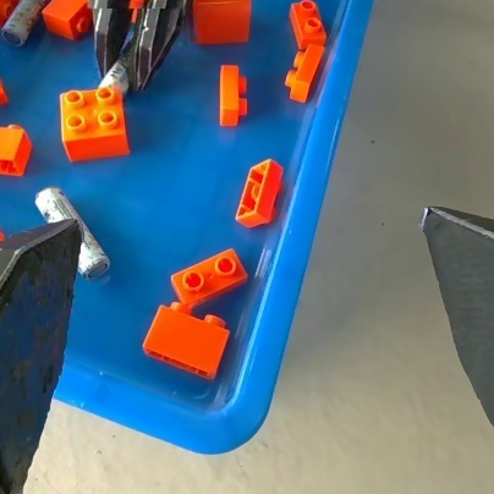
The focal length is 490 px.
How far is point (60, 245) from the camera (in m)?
0.09
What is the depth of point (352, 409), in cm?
19.2
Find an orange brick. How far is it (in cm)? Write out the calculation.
Position in the image: (92, 115)
Opposite edges: (88, 91), (97, 158)
Size in the image = sqrt((97 - 88)^2 + (158 - 91)^2) = 68 px
True size: about 3.4 cm
Distance = focal length * true size / size in the image = 490 * 3.4 / 68 = 24.5 cm
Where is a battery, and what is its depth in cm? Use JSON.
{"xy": [27, 12], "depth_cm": 27.2}
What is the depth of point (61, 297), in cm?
8.8
